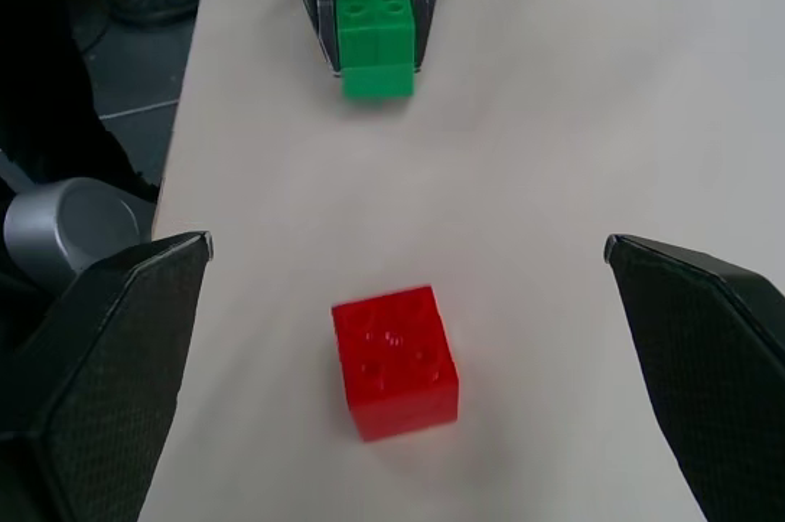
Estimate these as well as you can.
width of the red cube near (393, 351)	2.8 centimetres
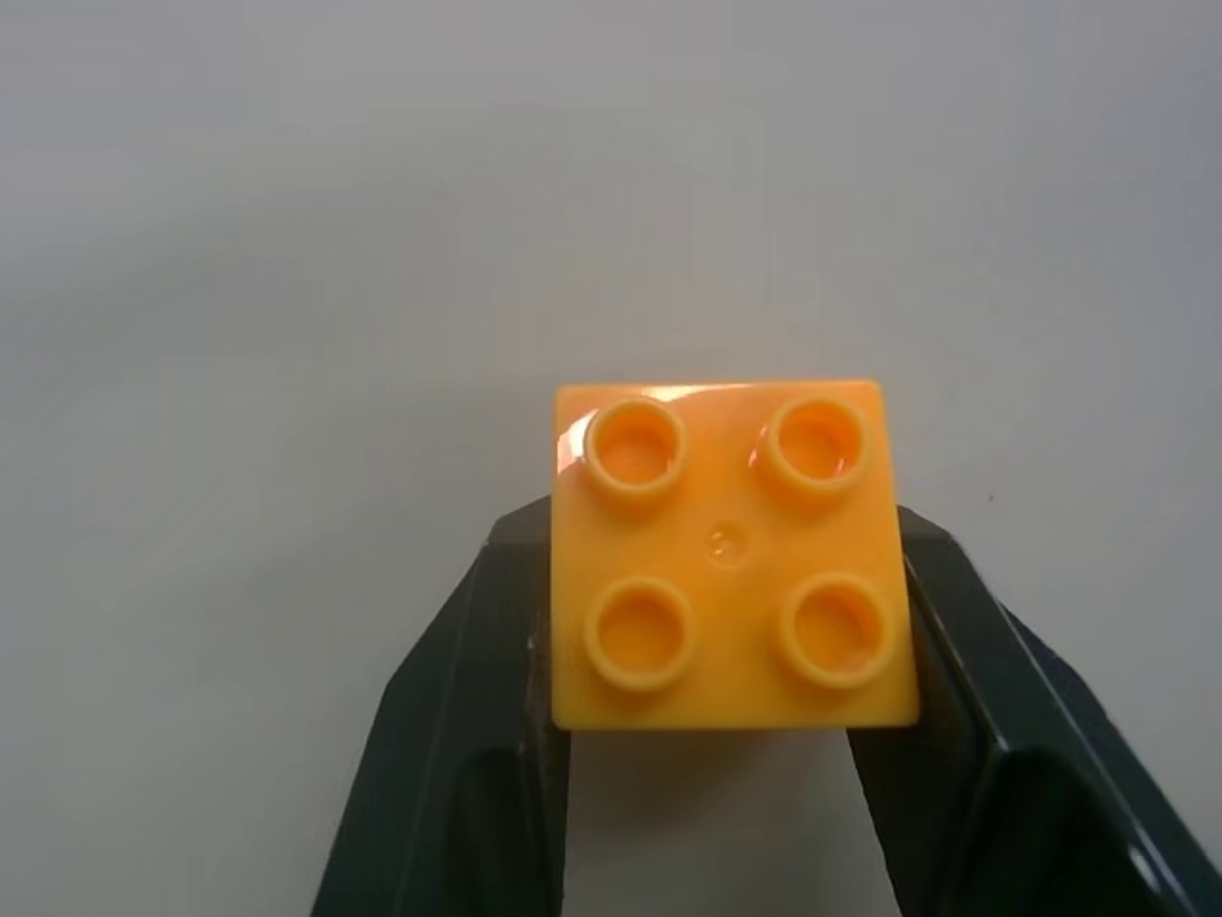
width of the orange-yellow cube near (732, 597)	3.4 centimetres
